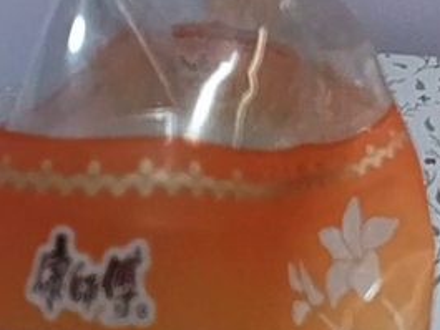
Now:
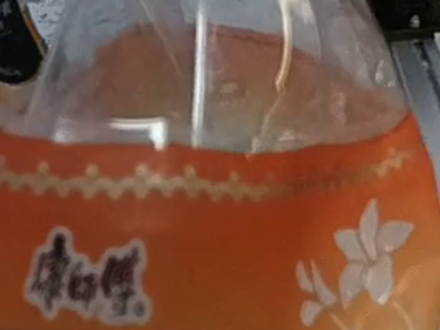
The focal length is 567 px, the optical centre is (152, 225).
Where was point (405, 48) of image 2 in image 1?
out of view
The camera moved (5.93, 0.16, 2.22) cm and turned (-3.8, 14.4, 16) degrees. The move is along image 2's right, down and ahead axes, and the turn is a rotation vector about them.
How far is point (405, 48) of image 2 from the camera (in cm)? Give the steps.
Match in image 1: out of view, so can't triangulate
Depth by eye ≈ 44.6 cm
